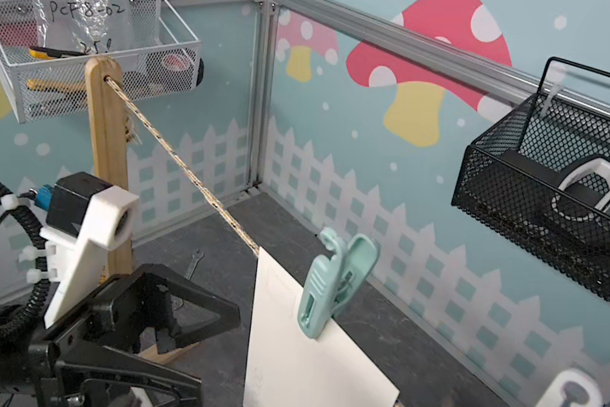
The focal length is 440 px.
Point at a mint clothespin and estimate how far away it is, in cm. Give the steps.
Location: (341, 272)
Endpoints: (306, 277), (356, 291)
Size in the image = sqrt((356 - 306)**2 + (291 - 277)**2) = 52 px
Actual size ~ 2.4 cm
Depth = focal length * actual size / size in the image = 440 * 2.4 / 52 = 20.3 cm
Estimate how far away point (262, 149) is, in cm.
103.6
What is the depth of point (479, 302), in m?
0.71
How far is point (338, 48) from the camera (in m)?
0.79
